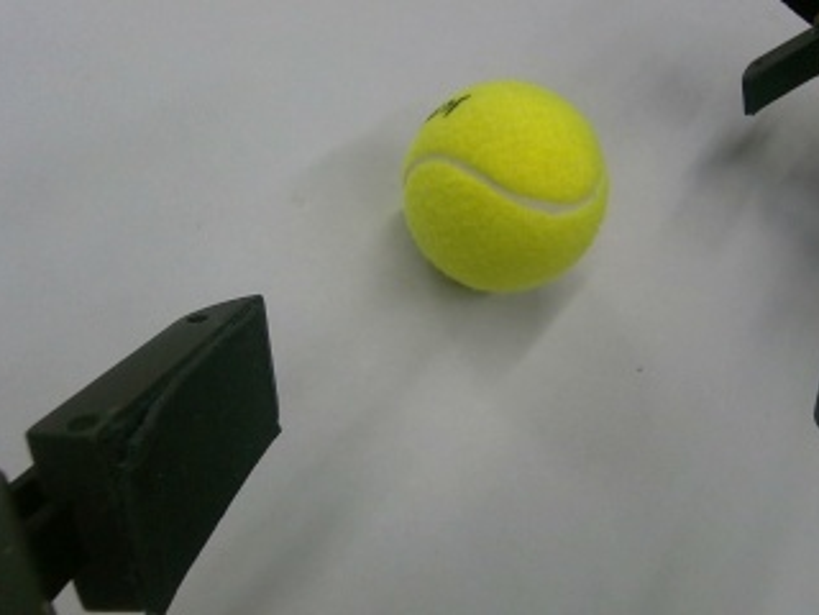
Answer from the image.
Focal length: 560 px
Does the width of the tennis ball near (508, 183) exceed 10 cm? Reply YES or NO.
NO
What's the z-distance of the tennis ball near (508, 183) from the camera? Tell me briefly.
Approximately 15.2 cm.
